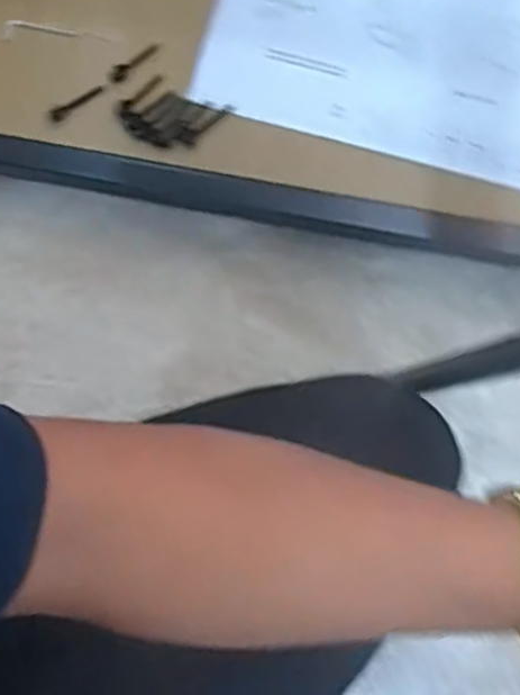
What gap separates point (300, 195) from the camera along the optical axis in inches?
25.06

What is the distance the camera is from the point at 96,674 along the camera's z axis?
483 millimetres

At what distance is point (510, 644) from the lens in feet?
2.11

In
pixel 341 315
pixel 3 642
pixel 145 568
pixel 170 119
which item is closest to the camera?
pixel 145 568

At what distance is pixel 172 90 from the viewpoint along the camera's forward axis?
0.62 metres

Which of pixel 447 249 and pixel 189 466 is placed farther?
pixel 447 249

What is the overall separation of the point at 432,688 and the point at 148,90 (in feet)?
1.64

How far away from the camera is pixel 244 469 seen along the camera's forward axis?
0.35 meters

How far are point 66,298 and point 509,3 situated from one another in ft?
1.51

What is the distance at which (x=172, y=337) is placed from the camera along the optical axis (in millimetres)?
648

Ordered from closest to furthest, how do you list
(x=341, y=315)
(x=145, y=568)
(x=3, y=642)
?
(x=145, y=568), (x=3, y=642), (x=341, y=315)

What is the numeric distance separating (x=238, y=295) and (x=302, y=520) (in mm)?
337

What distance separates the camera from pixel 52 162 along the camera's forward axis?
607 mm

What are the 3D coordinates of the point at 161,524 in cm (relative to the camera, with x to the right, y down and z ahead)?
(-4.3, 7.3, 34.3)

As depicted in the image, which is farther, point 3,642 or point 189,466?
point 3,642

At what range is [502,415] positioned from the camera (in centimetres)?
64.9

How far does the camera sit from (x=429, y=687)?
62.8cm

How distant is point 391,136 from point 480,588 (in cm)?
39.7

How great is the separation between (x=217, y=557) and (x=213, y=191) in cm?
36.2

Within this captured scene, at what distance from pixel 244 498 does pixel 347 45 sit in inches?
17.49

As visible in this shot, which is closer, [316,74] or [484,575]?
[484,575]

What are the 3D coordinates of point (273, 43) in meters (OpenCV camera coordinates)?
(0.013, -0.260, 0.639)

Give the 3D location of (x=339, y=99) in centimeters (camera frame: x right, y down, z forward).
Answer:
(6.6, -20.6, 63.4)
